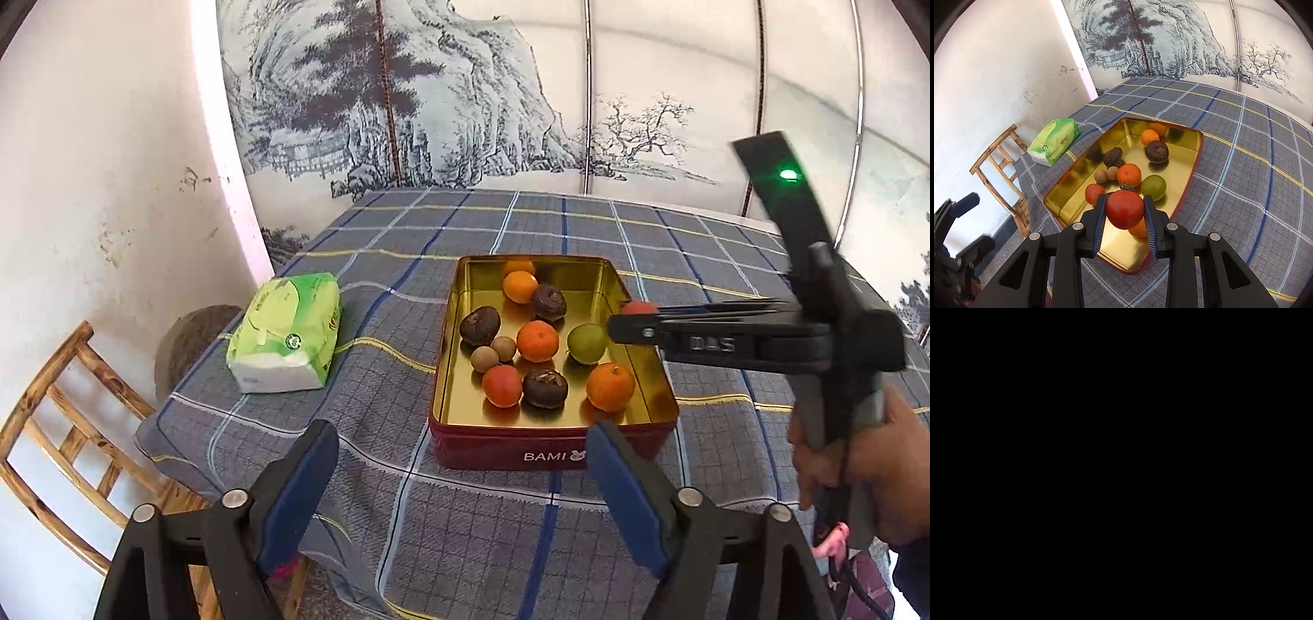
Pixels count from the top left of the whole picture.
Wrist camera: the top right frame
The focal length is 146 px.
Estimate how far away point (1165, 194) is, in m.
0.216
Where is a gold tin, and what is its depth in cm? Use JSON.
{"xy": [1066, 187], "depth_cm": 23.5}
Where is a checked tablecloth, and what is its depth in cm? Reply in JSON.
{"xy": [1242, 166], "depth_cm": 20.4}
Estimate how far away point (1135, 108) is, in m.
0.432
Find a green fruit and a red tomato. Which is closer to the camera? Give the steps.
Green fruit: pixel (1153, 187), depth ≈ 19.4 cm
Red tomato: pixel (1125, 208), depth ≈ 10.2 cm
Comparison: 10.2 < 19.4
Closer: red tomato
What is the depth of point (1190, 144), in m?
0.252
